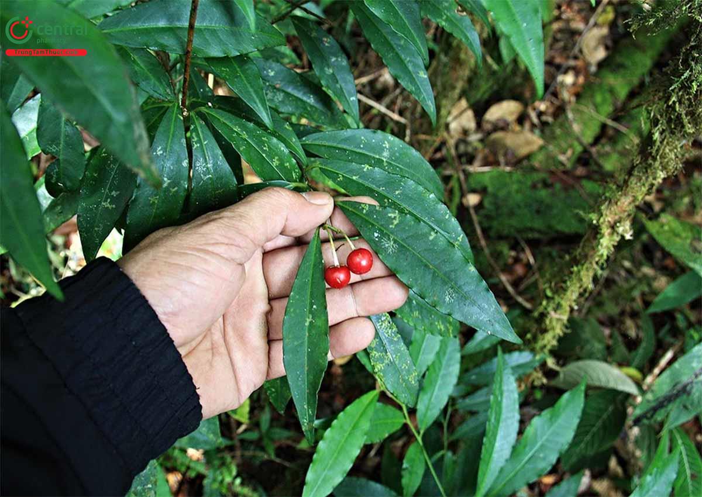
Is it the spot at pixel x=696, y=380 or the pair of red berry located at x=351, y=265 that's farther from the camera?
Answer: the spot at pixel x=696, y=380
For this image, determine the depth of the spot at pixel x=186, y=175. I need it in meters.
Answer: 0.413 metres
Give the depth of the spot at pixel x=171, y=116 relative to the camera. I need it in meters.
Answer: 0.415 metres
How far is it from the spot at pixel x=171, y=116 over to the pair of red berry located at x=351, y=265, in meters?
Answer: 0.116 metres
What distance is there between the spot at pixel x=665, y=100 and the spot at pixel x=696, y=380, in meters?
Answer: 0.223 metres
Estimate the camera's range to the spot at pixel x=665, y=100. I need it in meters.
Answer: 0.462 metres
